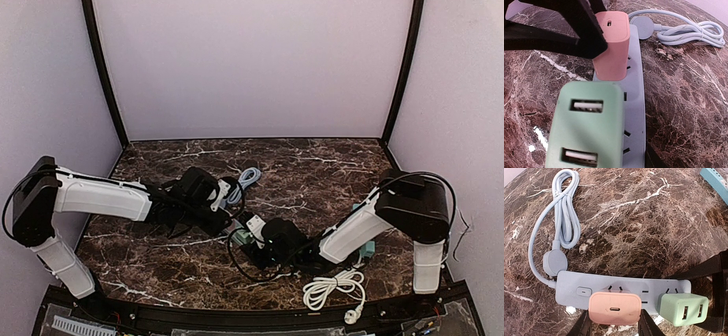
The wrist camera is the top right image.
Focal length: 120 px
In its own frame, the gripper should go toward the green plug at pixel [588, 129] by 0.8 cm to the left and 5.9 cm up.
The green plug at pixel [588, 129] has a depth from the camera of 3.6 cm.
